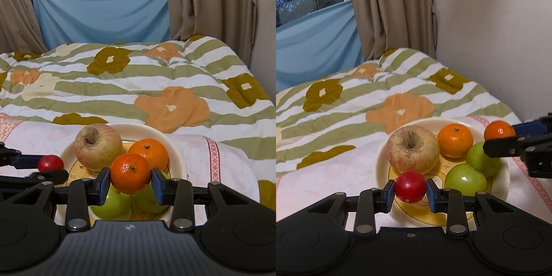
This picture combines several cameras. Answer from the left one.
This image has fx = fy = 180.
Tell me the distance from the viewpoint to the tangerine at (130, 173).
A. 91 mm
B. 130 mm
B
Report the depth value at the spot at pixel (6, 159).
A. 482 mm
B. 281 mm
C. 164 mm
C
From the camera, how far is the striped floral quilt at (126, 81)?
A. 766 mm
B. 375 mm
A
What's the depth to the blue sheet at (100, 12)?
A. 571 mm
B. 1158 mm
B
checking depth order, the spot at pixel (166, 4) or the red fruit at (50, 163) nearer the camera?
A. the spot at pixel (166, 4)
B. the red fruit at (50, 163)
B
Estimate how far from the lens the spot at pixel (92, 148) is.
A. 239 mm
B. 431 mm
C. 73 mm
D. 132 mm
A
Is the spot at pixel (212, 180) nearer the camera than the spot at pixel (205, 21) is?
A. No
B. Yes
B
